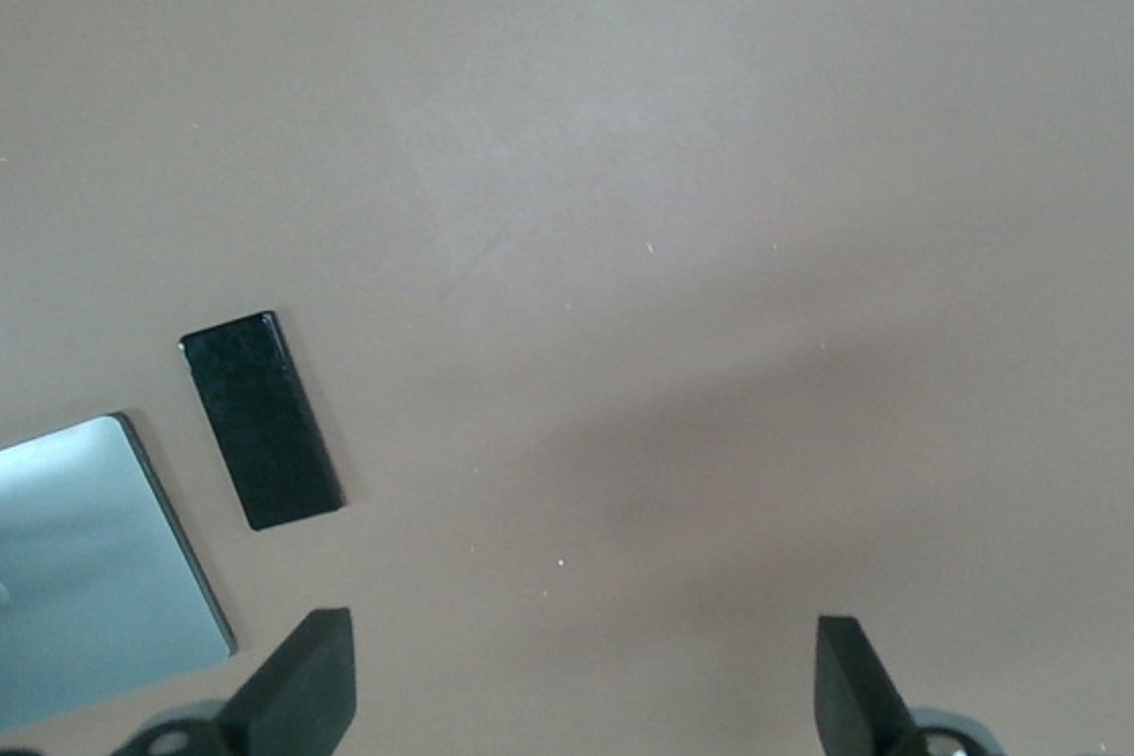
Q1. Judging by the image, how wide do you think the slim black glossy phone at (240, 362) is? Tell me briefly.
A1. Around 76 mm, I'd say.

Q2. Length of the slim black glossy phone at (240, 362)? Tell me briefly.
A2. About 156 mm, I think.

